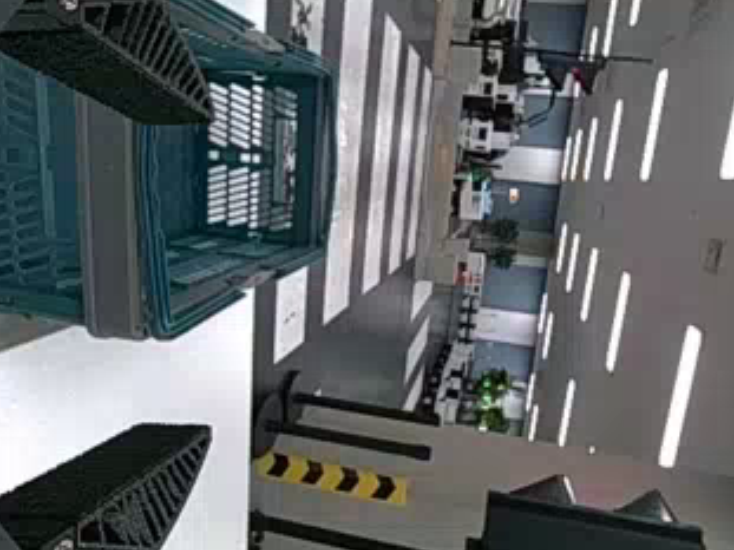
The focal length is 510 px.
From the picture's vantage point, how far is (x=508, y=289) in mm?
12664

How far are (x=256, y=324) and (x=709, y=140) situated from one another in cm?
402.4

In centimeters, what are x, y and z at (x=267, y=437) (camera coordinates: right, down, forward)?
(-51.6, 85.7, 273.4)

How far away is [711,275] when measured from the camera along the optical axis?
370.1 cm

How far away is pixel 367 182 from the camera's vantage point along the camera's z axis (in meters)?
4.055

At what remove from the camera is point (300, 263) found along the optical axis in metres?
0.519

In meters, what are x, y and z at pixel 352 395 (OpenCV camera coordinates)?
(-0.118, 1.068, 4.563)

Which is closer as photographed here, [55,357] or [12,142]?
[12,142]

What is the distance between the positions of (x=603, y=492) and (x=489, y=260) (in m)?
10.450

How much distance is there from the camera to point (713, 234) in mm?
3740

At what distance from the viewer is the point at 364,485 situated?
2.567 meters

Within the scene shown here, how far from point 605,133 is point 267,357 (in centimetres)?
803.2

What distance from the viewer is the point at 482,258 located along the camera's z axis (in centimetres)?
1234.5

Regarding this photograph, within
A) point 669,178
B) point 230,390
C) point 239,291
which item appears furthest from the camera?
point 669,178

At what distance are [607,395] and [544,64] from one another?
163.23 inches

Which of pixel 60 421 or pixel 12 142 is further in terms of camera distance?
pixel 60 421

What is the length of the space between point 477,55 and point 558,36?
6.933 metres

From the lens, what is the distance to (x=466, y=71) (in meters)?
6.391

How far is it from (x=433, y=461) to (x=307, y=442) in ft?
2.346

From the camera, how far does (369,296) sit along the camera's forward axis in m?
4.629

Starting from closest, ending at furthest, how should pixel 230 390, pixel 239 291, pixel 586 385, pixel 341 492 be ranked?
pixel 239 291
pixel 230 390
pixel 341 492
pixel 586 385

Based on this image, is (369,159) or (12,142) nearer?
(12,142)

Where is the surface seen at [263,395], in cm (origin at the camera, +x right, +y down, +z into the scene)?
(-53.6, 62.9, 271.9)
